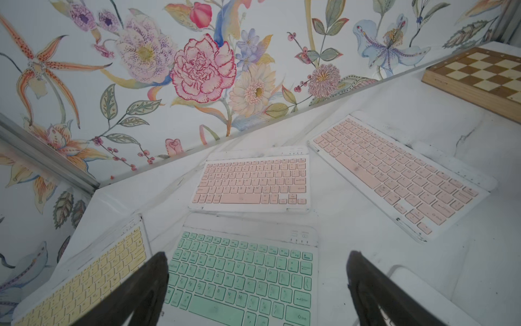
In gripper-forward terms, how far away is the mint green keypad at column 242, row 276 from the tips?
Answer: Around 10 centimeters forward.
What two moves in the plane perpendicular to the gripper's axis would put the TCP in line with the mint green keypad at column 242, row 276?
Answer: To center the mint green keypad at column 242, row 276 on the tool axis, the gripper moves 2 centimeters to the left and 18 centimeters down.
